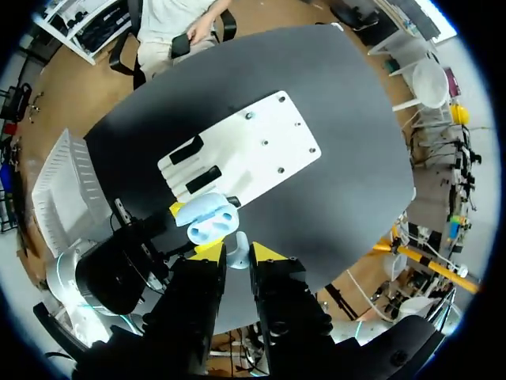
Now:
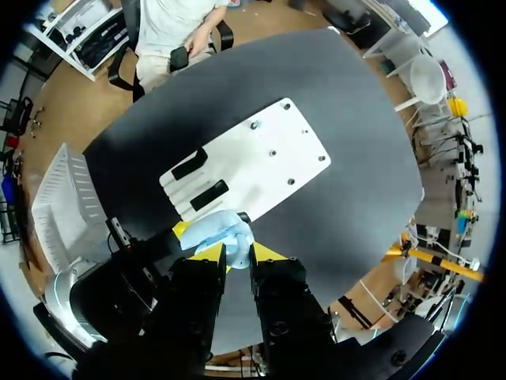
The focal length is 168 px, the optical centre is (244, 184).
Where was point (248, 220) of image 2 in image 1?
[239, 204]
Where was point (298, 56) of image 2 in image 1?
[297, 50]
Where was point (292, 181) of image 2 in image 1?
[282, 170]
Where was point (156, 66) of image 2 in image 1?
[157, 53]
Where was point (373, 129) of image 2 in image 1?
[367, 125]
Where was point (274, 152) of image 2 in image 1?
[266, 142]
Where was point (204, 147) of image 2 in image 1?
[200, 134]
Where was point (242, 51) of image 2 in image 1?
[242, 43]
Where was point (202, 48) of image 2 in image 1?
[204, 36]
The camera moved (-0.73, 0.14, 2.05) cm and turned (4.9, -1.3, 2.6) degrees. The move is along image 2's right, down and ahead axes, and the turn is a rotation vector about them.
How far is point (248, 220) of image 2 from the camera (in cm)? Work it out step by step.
Match in image 1: (239, 204)
Lens distortion: small
Without the rotation = (239, 204) rotated by (-4.9, 1.3, -2.6) degrees = (244, 219)
Parallax in x = 244 − 248 = -4 px, too small to triangulate
Depth ≈ 25.7 cm
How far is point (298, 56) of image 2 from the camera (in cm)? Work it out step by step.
Match in image 1: (297, 50)
Lens distortion: too large to triangulate
Depth ≈ 31.1 cm
